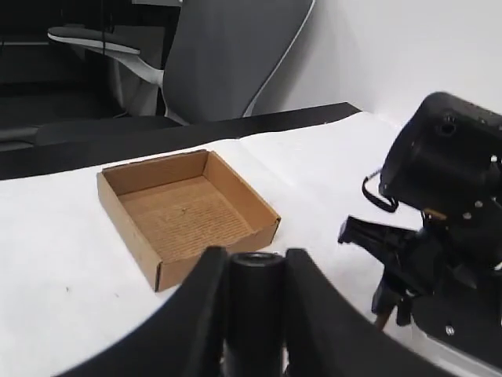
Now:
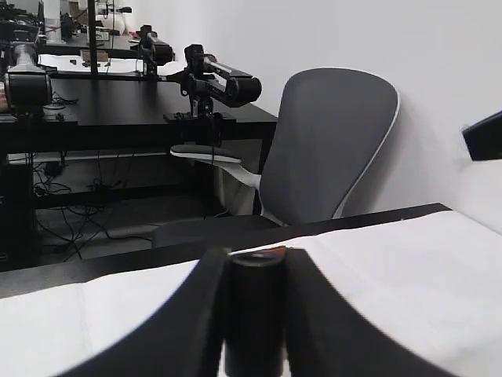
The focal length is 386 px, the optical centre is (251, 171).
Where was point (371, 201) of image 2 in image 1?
[282, 99]
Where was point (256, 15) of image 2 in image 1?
out of view
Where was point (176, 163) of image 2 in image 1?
[64, 57]
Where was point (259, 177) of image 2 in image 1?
[161, 72]
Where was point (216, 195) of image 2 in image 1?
[113, 95]
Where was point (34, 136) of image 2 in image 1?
out of view
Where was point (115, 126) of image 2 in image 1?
out of view
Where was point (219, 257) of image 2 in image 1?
on the gripper
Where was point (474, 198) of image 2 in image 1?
[380, 96]
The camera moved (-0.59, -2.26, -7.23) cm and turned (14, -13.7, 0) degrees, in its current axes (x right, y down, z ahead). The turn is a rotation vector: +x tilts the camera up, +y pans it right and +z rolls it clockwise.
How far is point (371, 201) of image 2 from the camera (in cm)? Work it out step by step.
In image 1: (282, 99)
Lens distortion: small
With the camera's turn undone = (282, 99) rotated by (-14, 13.7, 0) degrees = (378, 193)
Shift in y = 193 - 201 = -8 px, too small to triangulate
Depth by eye: about 111.8 cm
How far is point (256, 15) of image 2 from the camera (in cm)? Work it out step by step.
In image 1: out of view, so can't triangulate
Depth by eye: about 161.1 cm
